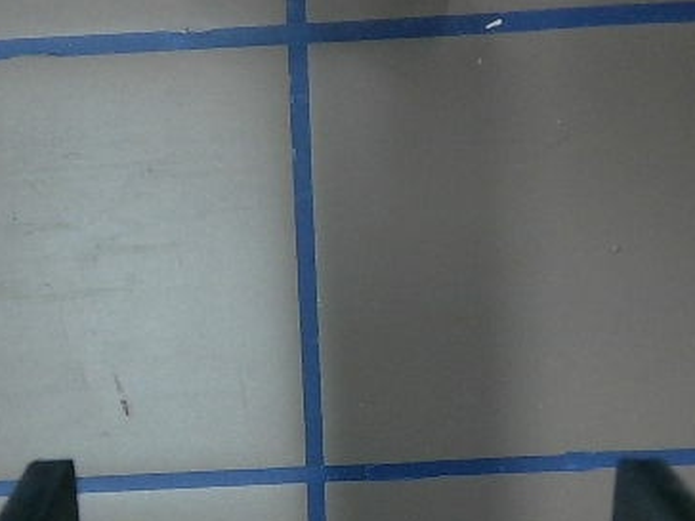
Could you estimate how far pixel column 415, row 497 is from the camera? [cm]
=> Around 50.1 centimetres.
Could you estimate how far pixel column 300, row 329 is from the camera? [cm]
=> Around 47.5 centimetres.
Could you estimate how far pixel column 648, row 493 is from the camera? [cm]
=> Around 13.3 centimetres.
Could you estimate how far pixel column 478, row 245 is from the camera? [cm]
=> Around 47.0 centimetres.
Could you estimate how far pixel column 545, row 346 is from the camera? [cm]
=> Around 48.5 centimetres.
